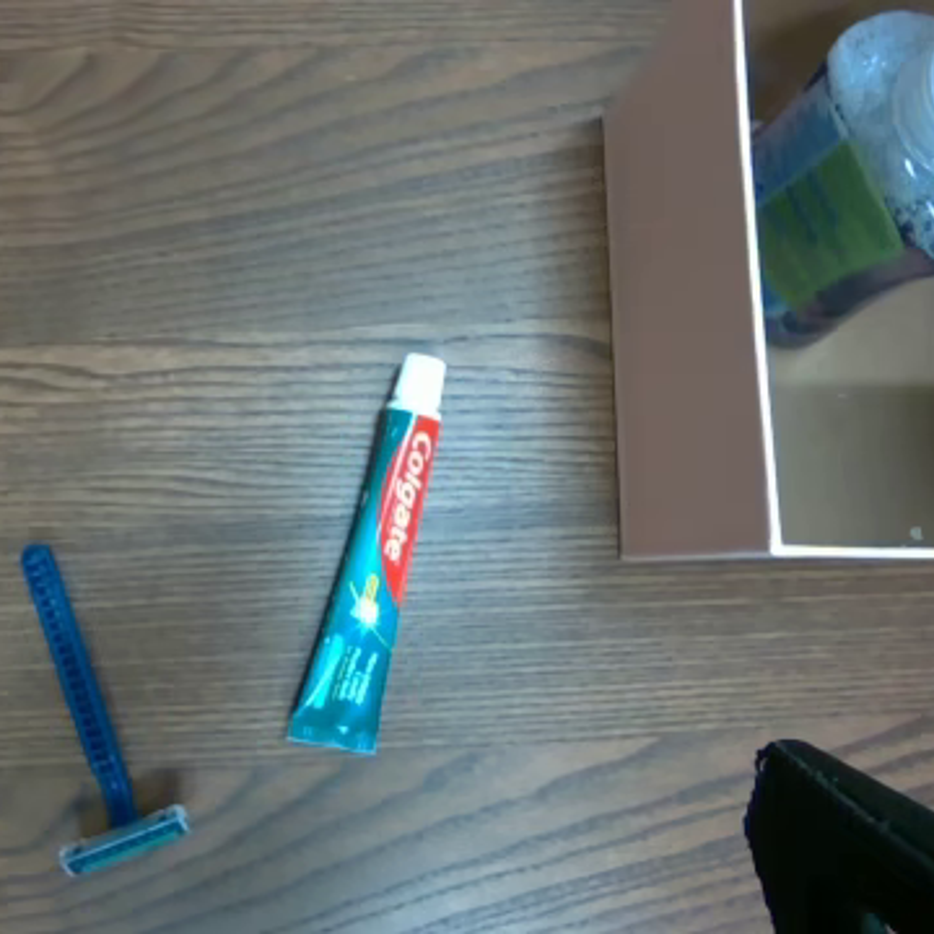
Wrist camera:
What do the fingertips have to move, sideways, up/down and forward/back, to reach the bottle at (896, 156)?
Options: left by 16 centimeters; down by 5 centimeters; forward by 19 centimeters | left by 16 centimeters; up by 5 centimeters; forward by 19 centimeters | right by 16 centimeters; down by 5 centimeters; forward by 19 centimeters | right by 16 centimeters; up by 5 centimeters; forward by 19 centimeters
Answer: right by 16 centimeters; up by 5 centimeters; forward by 19 centimeters
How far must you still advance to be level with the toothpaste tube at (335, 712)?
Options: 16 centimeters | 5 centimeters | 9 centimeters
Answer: 16 centimeters
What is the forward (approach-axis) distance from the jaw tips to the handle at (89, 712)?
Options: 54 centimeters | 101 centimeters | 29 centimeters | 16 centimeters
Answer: 16 centimeters
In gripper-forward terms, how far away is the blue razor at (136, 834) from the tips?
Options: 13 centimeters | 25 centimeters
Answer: 13 centimeters
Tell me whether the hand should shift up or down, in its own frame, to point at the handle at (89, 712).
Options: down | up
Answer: down
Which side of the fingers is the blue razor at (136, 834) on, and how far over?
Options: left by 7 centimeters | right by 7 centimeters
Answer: left by 7 centimeters
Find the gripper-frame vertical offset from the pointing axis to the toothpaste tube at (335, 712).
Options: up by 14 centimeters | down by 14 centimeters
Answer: down by 14 centimeters
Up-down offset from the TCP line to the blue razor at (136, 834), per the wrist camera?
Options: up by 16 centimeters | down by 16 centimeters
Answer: down by 16 centimeters
